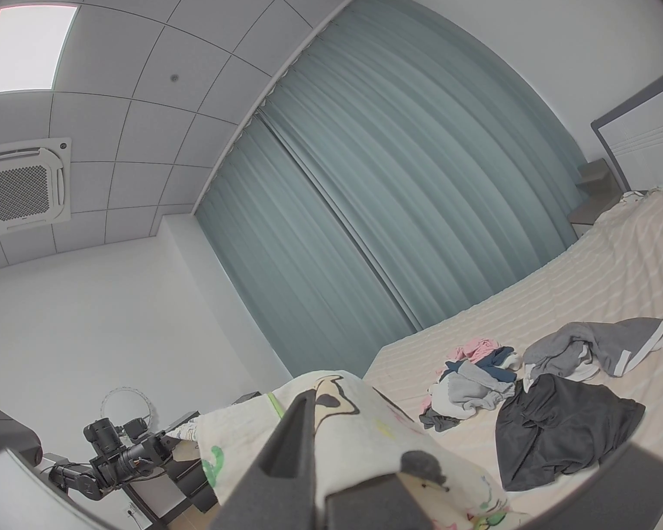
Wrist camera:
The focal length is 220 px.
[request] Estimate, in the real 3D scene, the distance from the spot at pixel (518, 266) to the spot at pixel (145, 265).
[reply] 3.67 metres.
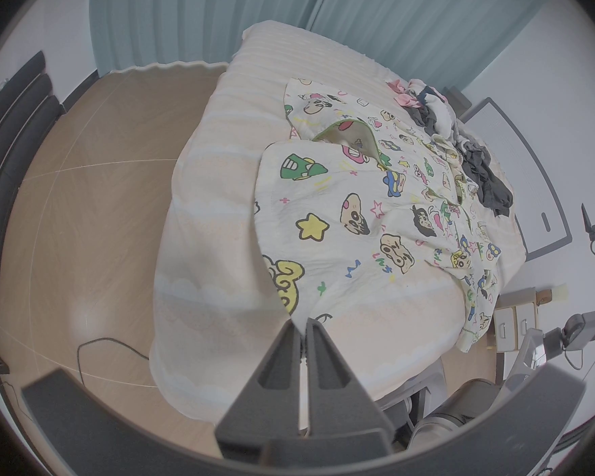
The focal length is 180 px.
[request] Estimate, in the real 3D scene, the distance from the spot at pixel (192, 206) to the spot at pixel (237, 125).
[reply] 0.13 metres.
